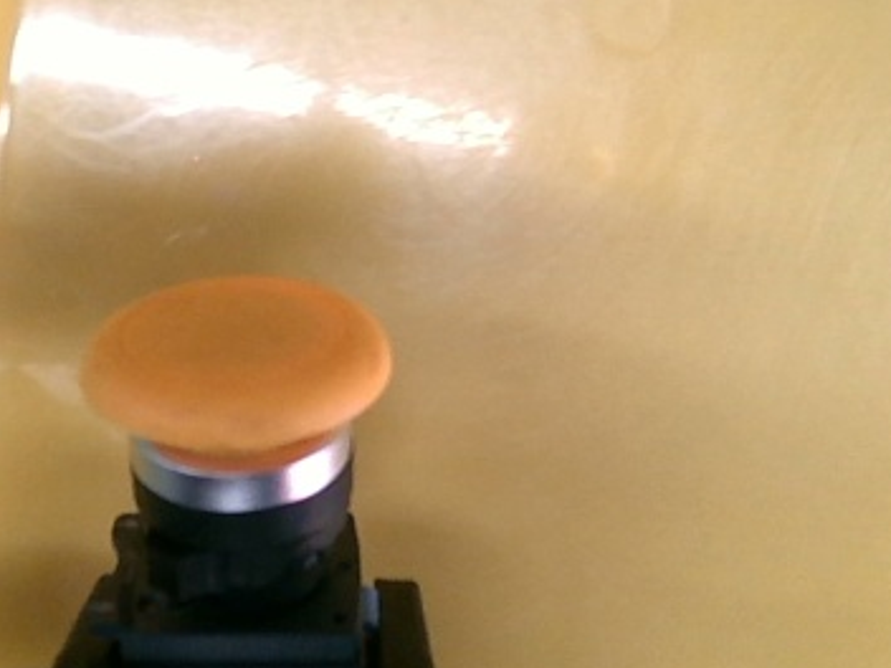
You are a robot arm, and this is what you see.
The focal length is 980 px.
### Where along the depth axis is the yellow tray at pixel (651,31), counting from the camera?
17.9 centimeters

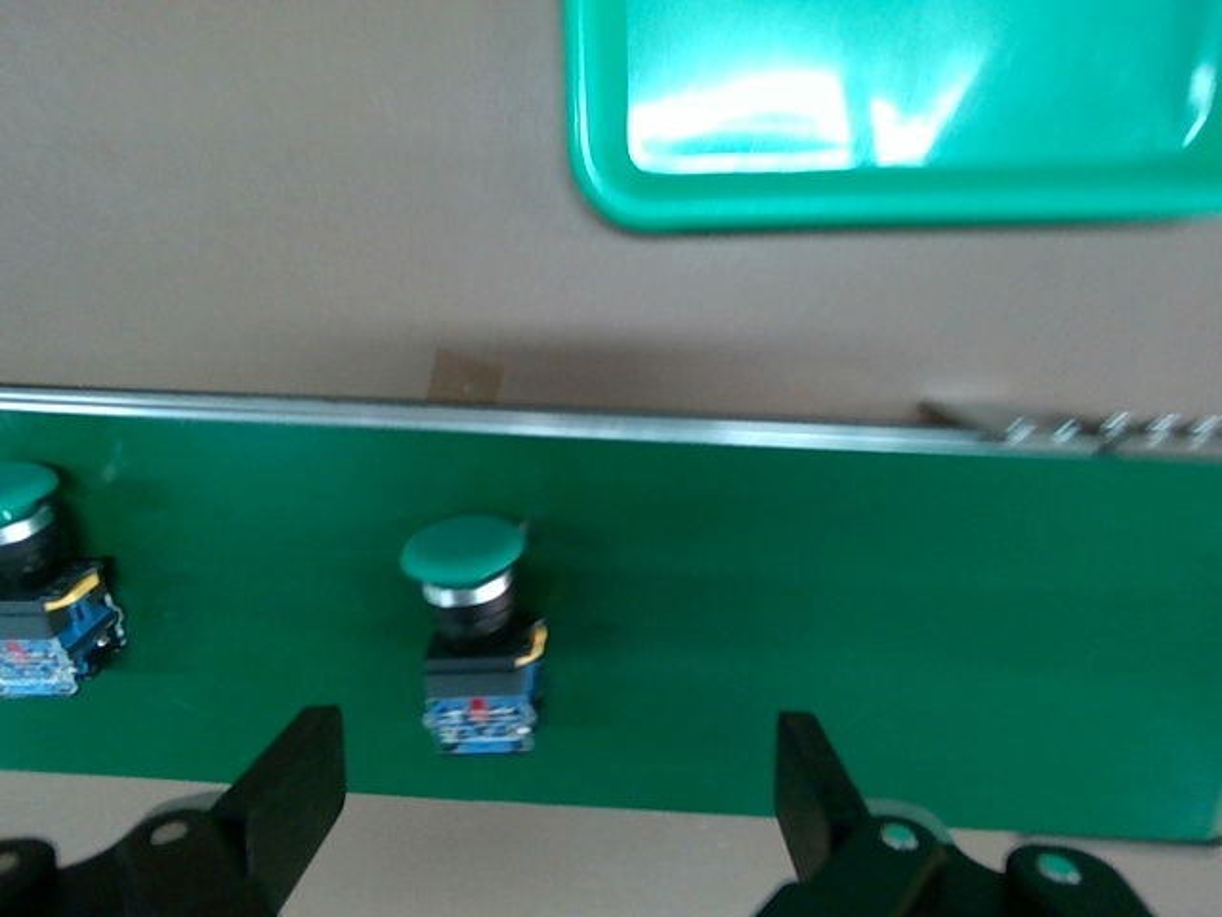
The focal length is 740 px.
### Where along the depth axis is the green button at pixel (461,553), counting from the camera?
23.4 centimeters

